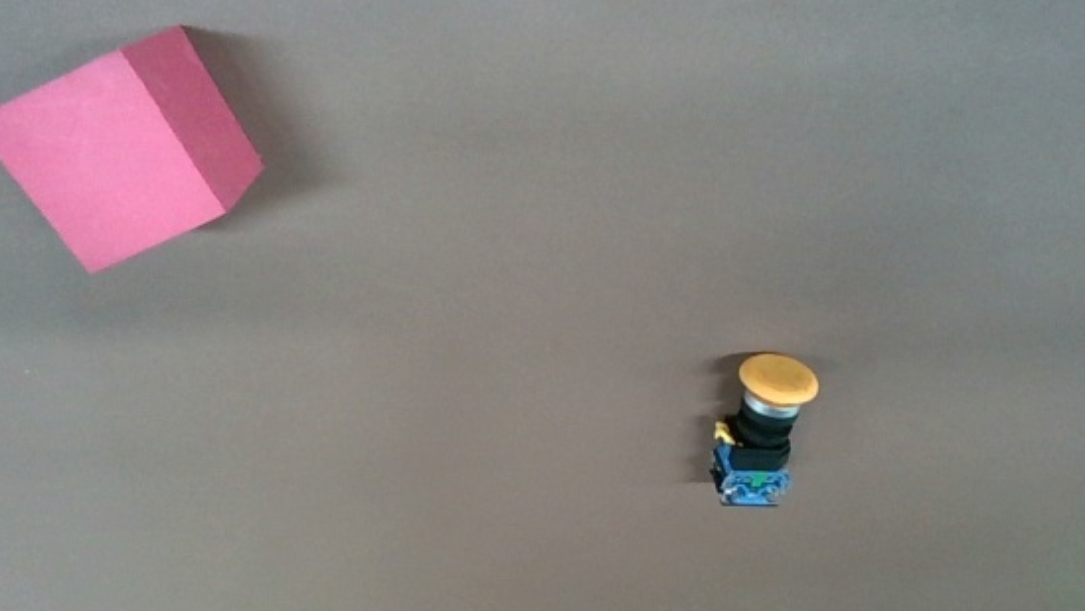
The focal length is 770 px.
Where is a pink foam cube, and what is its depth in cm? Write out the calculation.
Pixel: (131, 151)
Endpoints: (33, 199), (225, 102)
Apparent size = √((225 - 33)² + (199 - 102)²) = 215 px
True size ≈ 7.7 cm
Distance = focal length · true size / apparent size = 770 · 7.7 / 215 = 27.6 cm
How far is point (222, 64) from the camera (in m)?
0.298
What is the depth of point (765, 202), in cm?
34.7
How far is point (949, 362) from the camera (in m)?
0.404
